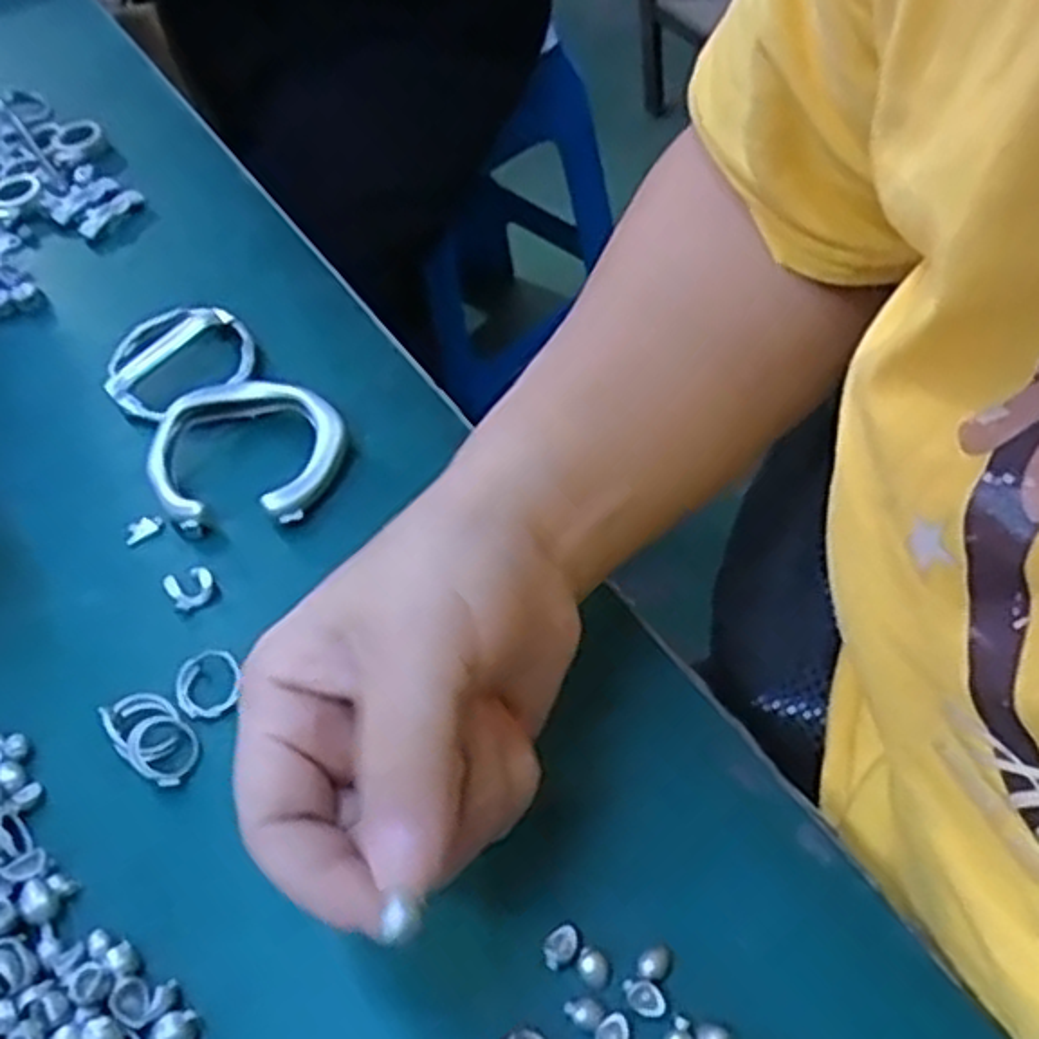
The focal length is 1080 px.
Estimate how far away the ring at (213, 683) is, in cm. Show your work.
Endpoints: (208, 650), (208, 720)
Real size ≈ 2.2 cm
Apparent size = 720 − 650 = 70 px
Depth = focal length × real size ÷ apparent size = 1080 × 2.2 ÷ 70 = 33.9 cm
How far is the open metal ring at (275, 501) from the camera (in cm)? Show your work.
Endpoints: (147, 455), (346, 455)
Real size ≈ 7.3 cm
Apparent size = 346 − 147 = 199 px
Depth = focal length × real size ÷ apparent size = 1080 × 7.3 ÷ 199 = 39.6 cm
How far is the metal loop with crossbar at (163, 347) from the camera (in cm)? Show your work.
Endpoints: (107, 393), (246, 326)
Real size ≈ 6.2 cm
Apparent size = √((246 − 107)² + (393 − 326)²) = 154 px
Depth = focal length × real size ÷ apparent size = 1080 × 6.2 ÷ 154 = 43.5 cm
